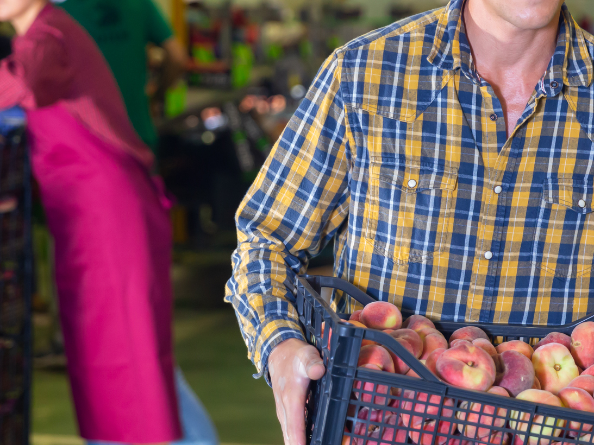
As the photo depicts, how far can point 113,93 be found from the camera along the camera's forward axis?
3485 mm

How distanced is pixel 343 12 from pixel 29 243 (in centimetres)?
791

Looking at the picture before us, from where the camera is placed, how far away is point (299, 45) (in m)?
9.58

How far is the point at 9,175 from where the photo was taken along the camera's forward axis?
3.59 meters

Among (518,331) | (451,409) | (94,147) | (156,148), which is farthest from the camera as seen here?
(156,148)

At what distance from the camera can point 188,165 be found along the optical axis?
7.80 m

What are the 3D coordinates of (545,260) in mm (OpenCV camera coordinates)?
(370, 57, 1724)

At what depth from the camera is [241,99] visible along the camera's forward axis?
799 centimetres

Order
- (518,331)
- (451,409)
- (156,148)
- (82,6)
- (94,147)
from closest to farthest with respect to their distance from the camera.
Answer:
1. (451,409)
2. (518,331)
3. (94,147)
4. (82,6)
5. (156,148)

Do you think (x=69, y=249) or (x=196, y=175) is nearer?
(x=69, y=249)

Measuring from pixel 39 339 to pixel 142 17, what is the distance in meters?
2.09

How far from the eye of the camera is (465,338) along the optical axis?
1598mm

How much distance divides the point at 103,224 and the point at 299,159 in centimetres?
175

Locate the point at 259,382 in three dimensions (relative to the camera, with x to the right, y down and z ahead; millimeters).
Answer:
(-195, 839, 6170)

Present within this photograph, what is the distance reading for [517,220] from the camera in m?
1.71

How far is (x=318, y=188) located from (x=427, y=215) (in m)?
0.17

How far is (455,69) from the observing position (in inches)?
67.5

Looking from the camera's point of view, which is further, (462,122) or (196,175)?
(196,175)

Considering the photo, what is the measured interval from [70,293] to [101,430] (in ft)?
1.35

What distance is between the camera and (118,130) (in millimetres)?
3439

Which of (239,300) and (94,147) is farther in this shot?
(94,147)

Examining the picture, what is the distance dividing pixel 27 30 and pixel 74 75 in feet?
0.60

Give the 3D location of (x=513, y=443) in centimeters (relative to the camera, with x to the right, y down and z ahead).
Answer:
(26, 26, 138)
